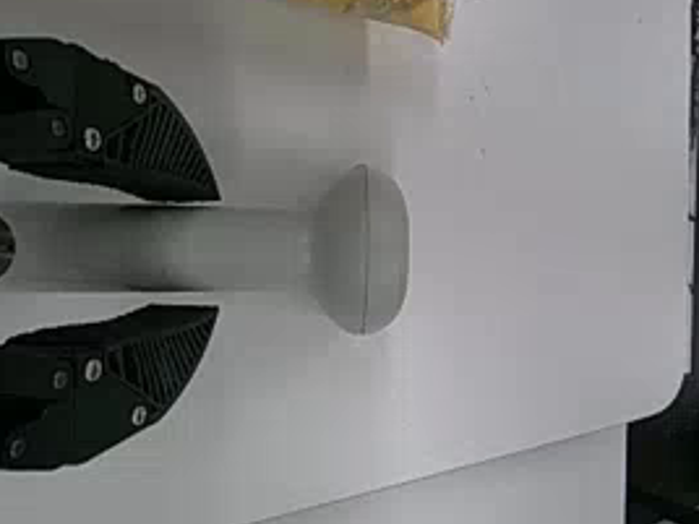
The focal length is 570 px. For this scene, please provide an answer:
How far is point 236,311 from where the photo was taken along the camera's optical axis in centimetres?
25.5

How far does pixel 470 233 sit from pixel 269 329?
12.7 cm

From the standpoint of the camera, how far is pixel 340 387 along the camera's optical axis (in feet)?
0.923

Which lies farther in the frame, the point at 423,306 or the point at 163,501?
the point at 423,306

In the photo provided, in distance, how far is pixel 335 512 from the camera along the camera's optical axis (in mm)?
323

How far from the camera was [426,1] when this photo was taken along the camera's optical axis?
237 mm

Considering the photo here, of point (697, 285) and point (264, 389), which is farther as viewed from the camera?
point (697, 285)

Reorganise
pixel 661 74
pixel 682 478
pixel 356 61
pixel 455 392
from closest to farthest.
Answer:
pixel 356 61, pixel 455 392, pixel 661 74, pixel 682 478

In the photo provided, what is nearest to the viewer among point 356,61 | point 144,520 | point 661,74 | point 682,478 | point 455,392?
point 144,520

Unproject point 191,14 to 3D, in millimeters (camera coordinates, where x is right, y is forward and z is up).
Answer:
(-66, 240, 104)

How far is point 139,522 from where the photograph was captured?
0.240 m

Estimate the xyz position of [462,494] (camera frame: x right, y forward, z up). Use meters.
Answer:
(0.075, 0.371, -0.153)

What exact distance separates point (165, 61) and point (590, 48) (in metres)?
0.273

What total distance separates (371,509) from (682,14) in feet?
1.380

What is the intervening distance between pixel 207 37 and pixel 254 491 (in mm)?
202

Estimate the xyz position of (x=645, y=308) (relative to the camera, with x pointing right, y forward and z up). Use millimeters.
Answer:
(216, 398, -34)

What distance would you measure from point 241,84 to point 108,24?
0.055 meters

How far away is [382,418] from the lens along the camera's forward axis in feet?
0.964

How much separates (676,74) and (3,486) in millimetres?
477

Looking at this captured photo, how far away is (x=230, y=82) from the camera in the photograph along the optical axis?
24.9 centimetres

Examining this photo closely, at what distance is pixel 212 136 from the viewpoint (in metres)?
0.246

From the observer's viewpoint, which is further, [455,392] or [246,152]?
[455,392]

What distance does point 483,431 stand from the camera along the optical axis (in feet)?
1.075
